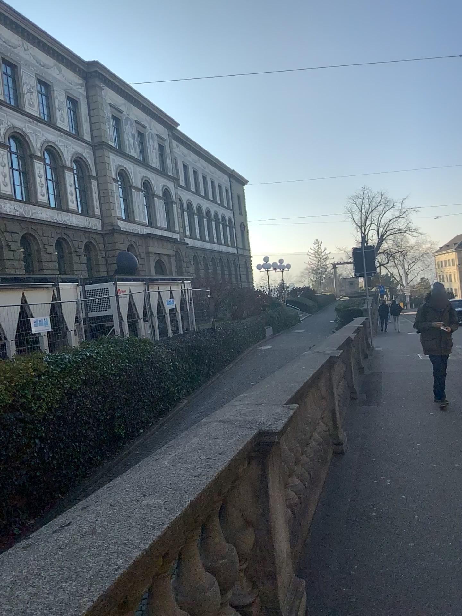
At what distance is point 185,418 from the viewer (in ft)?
8.00

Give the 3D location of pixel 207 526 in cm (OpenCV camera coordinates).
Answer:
(-9, 85, 192)

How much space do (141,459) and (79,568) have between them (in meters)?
0.74

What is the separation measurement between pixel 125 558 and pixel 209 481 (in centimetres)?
55

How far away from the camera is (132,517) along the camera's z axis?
1.28m

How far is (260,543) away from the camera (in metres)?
2.30

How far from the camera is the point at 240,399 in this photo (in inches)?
111

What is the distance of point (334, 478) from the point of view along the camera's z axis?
4.61 m

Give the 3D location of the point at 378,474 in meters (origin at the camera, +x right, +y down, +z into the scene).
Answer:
(1.35, 1.58, 4.68)

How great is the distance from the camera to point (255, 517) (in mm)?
2318

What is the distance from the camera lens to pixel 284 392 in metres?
3.19

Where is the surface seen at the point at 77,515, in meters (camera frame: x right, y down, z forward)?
(-0.39, 0.55, 1.31)

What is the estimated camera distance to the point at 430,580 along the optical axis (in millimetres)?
2871

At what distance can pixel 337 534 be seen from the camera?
345 centimetres
